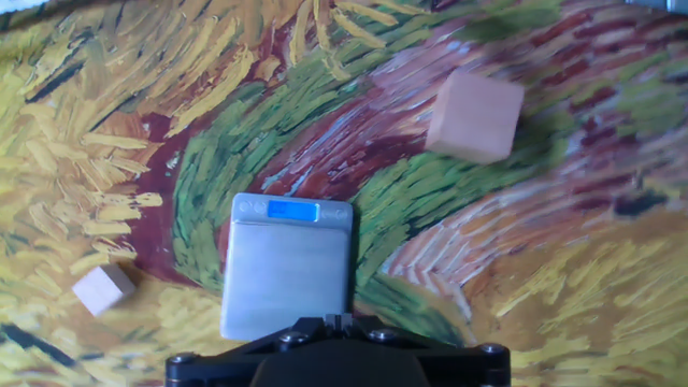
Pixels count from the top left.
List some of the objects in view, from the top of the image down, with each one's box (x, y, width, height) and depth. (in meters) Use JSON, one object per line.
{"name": "pink block", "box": [425, 70, 100, 93], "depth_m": 0.383}
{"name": "silver digital scale", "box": [220, 194, 133, 147], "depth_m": 0.420}

